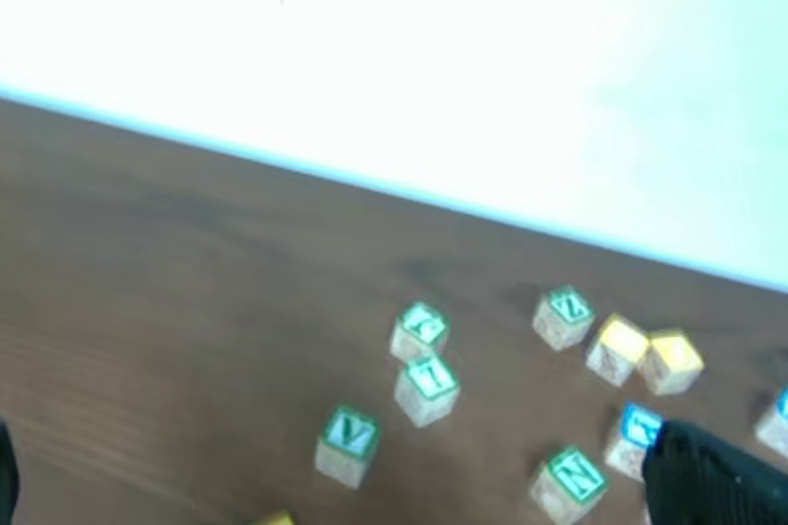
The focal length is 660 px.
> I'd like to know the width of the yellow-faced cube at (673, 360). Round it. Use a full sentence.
The span of the yellow-faced cube at (673, 360) from edge to edge is 4 cm.
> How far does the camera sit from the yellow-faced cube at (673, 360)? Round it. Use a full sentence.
From the viewpoint of this photo, the yellow-faced cube at (673, 360) is 47 cm away.
